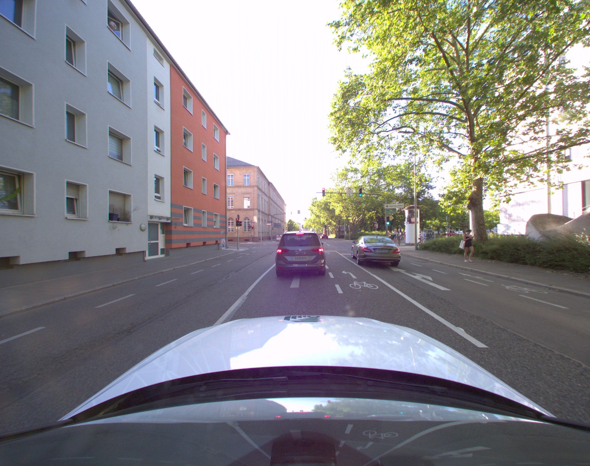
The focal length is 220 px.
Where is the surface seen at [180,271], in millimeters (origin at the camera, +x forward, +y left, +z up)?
(9636, 5190, -1696)

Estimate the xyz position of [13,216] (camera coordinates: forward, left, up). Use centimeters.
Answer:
(635, 823, 43)

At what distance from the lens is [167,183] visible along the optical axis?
13.6 meters

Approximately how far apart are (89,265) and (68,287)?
8.84 ft

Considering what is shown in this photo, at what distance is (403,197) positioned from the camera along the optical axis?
41883 mm

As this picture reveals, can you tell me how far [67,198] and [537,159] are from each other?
2180 cm

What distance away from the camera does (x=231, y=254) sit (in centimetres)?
1783

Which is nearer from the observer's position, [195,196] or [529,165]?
[529,165]

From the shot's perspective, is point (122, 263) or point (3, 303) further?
point (122, 263)

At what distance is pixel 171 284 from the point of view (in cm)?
705

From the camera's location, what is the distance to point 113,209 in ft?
32.0

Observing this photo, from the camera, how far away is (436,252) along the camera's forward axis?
1516cm

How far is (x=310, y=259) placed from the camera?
24.2ft

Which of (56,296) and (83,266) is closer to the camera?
(56,296)

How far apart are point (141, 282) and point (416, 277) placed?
30.8 ft

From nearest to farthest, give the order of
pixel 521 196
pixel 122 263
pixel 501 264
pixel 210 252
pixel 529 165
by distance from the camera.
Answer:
pixel 501 264
pixel 122 263
pixel 529 165
pixel 210 252
pixel 521 196

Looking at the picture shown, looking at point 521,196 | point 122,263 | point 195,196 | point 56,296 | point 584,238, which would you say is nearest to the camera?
point 56,296

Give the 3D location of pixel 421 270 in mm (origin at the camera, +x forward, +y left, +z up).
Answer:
(9016, -5015, -1559)

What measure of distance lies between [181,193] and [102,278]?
859 cm

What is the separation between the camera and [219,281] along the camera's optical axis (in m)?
7.29

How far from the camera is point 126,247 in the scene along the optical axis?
34.0ft

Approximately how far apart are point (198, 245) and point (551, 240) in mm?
19687

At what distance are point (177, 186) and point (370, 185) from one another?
3535cm
